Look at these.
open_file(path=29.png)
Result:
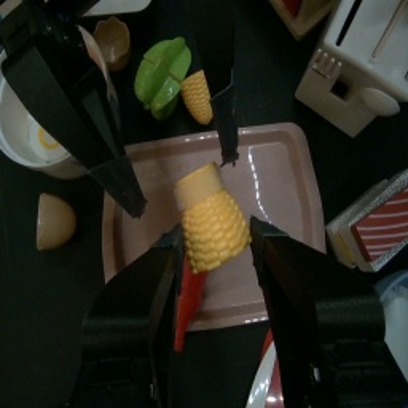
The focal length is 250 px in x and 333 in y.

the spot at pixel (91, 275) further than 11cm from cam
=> yes
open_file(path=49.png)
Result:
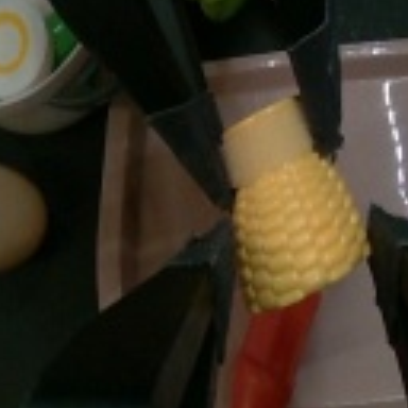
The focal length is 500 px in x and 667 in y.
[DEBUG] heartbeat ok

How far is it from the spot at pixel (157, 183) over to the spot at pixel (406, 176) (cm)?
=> 13.7cm
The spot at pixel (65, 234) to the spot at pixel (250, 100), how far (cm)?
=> 11.8cm
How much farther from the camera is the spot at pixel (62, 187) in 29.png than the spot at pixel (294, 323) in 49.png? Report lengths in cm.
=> 5.6cm
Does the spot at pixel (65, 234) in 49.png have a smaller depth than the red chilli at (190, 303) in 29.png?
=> no
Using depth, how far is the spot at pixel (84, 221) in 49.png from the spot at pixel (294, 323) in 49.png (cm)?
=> 12.9cm
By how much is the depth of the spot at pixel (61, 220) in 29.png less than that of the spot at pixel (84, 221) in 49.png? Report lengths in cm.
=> 4.4cm
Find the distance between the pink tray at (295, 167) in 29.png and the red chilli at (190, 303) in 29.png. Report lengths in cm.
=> 15.8cm
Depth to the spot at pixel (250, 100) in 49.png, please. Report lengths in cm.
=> 28.4cm
